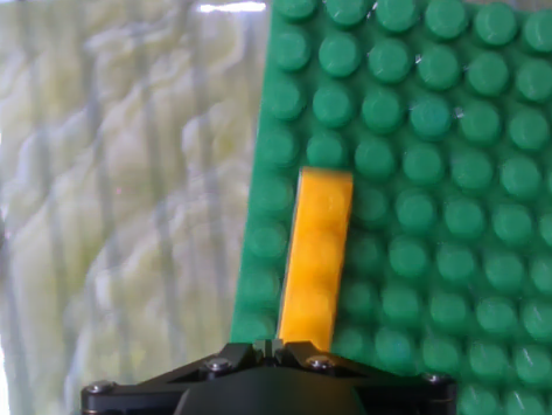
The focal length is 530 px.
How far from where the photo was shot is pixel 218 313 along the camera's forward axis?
1.340 ft

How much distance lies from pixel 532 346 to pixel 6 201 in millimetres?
386

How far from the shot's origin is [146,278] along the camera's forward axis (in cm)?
40.5

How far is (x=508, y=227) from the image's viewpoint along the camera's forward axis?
0.34 meters

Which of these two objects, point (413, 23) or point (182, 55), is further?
point (182, 55)

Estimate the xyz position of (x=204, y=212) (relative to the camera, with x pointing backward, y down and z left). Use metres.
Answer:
(-0.401, 0.004, 0.054)

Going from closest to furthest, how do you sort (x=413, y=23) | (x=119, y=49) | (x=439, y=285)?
(x=413, y=23)
(x=439, y=285)
(x=119, y=49)

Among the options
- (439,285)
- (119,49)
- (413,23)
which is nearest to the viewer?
(413,23)

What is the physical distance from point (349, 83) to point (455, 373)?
7.93 inches

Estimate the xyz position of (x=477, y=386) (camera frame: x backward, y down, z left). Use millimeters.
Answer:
(-351, 118, -134)

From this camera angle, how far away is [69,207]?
1.308ft

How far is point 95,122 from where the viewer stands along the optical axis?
15.50 inches

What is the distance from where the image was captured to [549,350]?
1.153ft

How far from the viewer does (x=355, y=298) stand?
34.3 cm

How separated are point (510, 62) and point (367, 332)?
0.647 ft

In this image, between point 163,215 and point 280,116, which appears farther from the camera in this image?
point 163,215

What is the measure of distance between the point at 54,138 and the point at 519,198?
33.0 cm

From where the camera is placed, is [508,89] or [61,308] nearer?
[508,89]

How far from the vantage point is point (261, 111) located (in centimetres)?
34.1

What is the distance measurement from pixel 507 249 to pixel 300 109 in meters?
0.16

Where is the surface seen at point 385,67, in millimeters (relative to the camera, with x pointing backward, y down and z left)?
(-327, -87, -68)

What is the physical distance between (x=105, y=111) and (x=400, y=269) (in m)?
0.24

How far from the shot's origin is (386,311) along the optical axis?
1.133 ft
